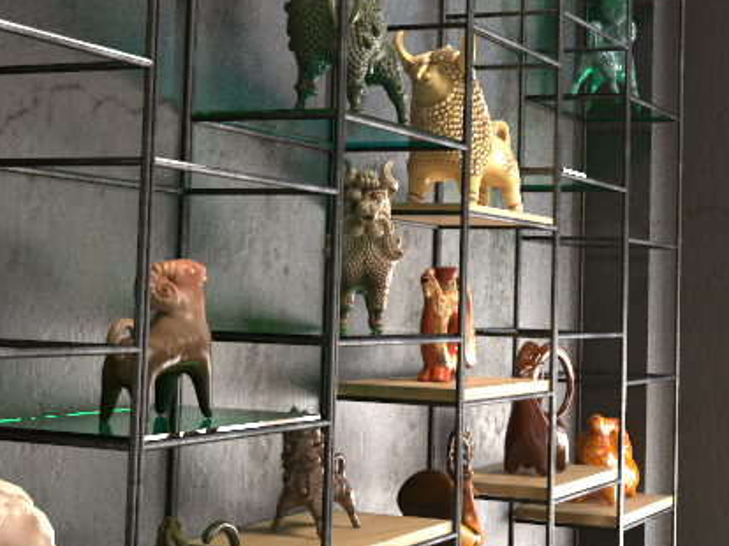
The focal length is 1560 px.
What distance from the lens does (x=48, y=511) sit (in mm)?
2128

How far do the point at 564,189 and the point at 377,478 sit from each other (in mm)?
977

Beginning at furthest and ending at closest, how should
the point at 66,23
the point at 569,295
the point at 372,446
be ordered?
the point at 569,295 → the point at 372,446 → the point at 66,23

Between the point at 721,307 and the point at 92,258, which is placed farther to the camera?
the point at 721,307

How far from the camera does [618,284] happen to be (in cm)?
418

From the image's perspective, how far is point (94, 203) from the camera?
7.21ft

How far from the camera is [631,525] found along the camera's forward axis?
12.1 feet

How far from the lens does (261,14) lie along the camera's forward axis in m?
2.61

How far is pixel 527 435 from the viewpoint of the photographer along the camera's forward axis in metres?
3.36

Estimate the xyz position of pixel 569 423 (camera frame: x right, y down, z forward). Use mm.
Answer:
(542, 395, 4134)

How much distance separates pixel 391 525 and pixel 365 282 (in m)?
0.43

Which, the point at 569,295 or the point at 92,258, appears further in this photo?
the point at 569,295

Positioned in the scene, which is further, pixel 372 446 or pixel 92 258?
pixel 372 446

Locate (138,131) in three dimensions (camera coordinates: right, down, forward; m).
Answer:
(-0.33, -0.21, 2.29)

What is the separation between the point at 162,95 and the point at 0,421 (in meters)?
0.59

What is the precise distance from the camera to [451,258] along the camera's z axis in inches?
133

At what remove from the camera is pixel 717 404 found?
4.35 metres

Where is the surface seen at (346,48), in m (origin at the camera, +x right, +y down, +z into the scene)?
(-0.03, -0.33, 2.30)

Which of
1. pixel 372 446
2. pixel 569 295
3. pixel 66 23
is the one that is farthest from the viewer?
pixel 569 295

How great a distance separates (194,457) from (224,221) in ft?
1.24

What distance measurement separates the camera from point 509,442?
339cm

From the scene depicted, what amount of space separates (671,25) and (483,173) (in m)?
1.50

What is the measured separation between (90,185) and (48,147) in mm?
110
